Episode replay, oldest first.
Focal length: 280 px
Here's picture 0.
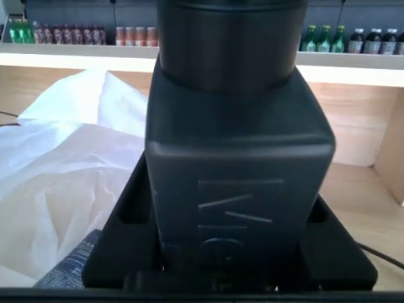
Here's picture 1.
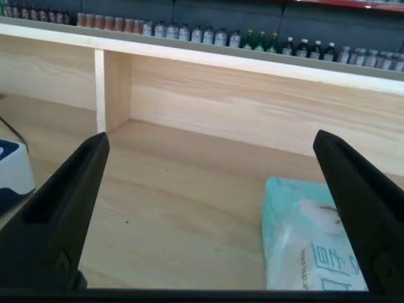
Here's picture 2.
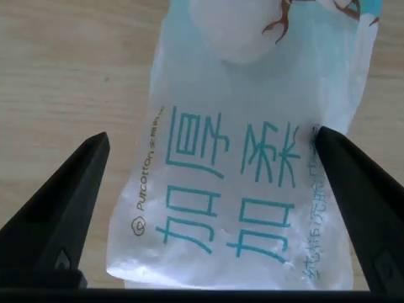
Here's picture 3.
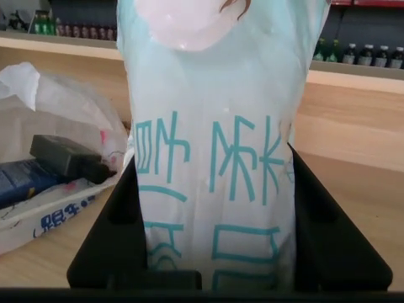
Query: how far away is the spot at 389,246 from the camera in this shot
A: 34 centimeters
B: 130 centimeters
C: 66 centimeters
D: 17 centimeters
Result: A
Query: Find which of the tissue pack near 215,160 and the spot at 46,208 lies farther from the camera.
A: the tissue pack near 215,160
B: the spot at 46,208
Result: B
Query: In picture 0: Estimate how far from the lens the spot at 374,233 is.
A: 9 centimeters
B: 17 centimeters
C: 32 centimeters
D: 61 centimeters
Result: C
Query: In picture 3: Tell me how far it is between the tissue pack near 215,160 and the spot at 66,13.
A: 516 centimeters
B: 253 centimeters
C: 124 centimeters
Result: B
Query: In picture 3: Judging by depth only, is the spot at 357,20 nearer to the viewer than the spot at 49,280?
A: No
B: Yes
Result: A
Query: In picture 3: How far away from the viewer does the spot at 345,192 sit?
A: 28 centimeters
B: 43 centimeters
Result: B
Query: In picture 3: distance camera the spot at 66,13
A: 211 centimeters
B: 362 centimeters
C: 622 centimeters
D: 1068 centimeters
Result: A
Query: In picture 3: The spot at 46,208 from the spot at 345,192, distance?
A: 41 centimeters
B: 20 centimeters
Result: A
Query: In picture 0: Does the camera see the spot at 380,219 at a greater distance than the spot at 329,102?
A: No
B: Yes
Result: A
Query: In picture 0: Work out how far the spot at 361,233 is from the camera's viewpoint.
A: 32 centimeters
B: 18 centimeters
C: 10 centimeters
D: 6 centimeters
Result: A
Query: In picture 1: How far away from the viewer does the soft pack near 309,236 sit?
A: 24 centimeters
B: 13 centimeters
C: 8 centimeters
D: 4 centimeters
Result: A
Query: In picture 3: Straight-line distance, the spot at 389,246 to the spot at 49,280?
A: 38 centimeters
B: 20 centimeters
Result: A
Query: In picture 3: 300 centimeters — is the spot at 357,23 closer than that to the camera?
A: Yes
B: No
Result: A
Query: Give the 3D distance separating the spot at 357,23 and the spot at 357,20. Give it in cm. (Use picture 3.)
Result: 2 centimeters.
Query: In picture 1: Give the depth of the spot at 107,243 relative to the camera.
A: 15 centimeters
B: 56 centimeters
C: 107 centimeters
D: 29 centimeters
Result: D
